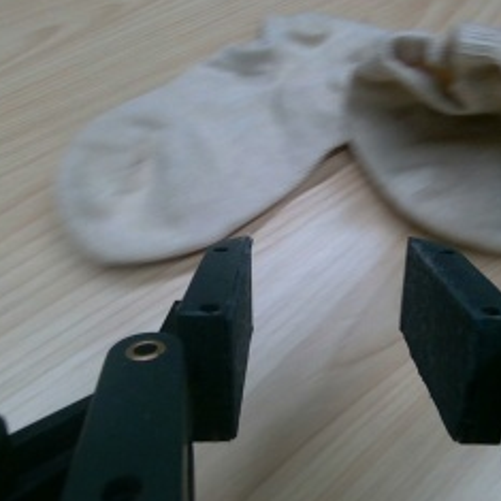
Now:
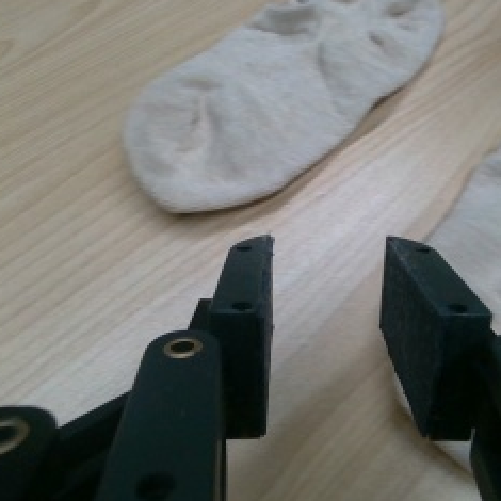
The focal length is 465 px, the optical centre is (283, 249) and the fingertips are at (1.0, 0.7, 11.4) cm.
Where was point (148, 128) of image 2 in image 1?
[85, 169]
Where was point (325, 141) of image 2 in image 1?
[272, 192]
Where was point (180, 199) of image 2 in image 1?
[111, 247]
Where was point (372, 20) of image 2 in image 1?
[333, 66]
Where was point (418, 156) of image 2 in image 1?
[368, 212]
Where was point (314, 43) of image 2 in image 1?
[272, 87]
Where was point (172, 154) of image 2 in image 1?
[108, 198]
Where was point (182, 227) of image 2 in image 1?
[111, 277]
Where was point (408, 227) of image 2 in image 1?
[353, 286]
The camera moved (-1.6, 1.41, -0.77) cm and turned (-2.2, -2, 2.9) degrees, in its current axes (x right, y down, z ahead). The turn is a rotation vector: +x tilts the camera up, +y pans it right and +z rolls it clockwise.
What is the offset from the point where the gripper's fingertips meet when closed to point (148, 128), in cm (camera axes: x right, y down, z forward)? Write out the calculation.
In image 1: (85, 169)
Lens distortion: small
With the camera's turn undone = (85, 169) rotated by (2.2, 2, -2.9) degrees = (98, 161)
Shift in x = 98 − 148 = -50 px
Pixels from centre = 98 − 283 = -185 px
Depth = (focal length × move right − pixels from centre × move ahead) / shift = (465 × (-1.6) − (-185) × (-0.77)) / (-50) = (-744 − 142.45) / (-50) = -886.45 / (-50) = 17.7 cm
Right of the camera = (x − centre x) × depth / focal length = (148 − 283) × 17.7 / 465 = -5.1 cm
Down from the camera = (y − centre y) × depth / focal length = (128 − 249) × 17.7 / 465 = -4.6 cm
Offset = (right, down, depth) − fingertips = (-5.1, -4.6, 17.7) − (1.0, 0.7, 11.4) = (-6.1, -5.3, 6.3) cm
Between the fingers? no
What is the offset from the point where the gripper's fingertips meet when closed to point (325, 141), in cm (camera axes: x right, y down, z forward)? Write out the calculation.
In image 1: (272, 192)
Lens distortion: small
With the camera's turn undone = (272, 192) rotated by (2.2, 2, -2.9) degrees = (285, 174)
Shift in x = 285 − 325 = -40 px
Pixels from centre = 285 − 283 = 2 px
Depth = (focal length × move right − pixels from centre × move ahead) / shift = (465 × (-1.6) − 2 × (-0.77)) / (-40) = (-744 − (-1.54)) / (-40) = -742.46 / (-40) = 18.6 cm
Right of the camera = (x − centre x) × depth / focal length = (325 − 283) × 18.6 / 465 = 1.7 cm
Down from the camera = (y − centre y) × depth / focal length = (141 − 249) × 18.6 / 465 = -4.3 cm
Offset = (right, down, depth) − fingertips = (1.7, -4.3, 18.6) − (1.0, 0.7, 11.4) = (0.7, -5.0, 7.2) cm
Between the fingers? no
